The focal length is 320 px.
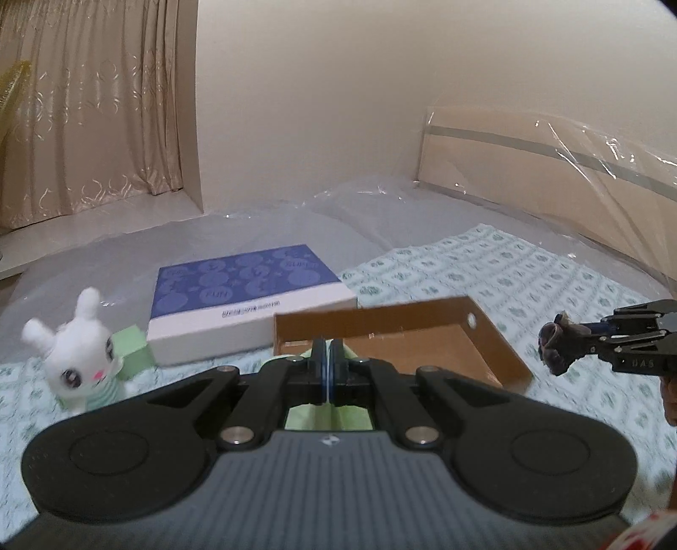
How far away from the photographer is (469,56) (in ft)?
4.237

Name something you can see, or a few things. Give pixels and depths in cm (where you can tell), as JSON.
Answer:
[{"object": "light green cloth", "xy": [328, 416]}, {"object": "green block", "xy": [133, 348], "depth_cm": 41.5}, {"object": "blue-topped white box", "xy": [249, 296], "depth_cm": 53.5}, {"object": "white plush rabbit", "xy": [80, 356], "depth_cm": 27.3}, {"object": "open brown cardboard box", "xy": [487, 338], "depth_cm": 45.4}]

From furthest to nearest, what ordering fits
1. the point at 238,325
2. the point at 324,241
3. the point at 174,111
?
the point at 174,111 > the point at 324,241 > the point at 238,325

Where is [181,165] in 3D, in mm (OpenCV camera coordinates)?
(-849, -584, 1593)

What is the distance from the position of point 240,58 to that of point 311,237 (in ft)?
2.634

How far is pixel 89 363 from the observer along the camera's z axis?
282mm

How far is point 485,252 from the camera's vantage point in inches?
33.62

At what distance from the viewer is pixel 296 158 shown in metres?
1.321

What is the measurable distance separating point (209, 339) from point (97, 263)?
1.979 feet

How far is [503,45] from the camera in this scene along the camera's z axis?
1104 millimetres

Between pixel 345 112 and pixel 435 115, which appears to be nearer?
pixel 345 112

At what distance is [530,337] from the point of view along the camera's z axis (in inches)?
19.38

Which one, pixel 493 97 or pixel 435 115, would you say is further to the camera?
pixel 435 115

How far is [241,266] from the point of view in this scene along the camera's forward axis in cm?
64.3

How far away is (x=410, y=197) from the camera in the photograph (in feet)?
4.509

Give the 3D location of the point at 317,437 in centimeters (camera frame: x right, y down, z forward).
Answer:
(-0.3, 3.6, 6.0)

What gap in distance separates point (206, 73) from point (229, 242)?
27.31 inches

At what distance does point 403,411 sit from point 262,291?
501 mm
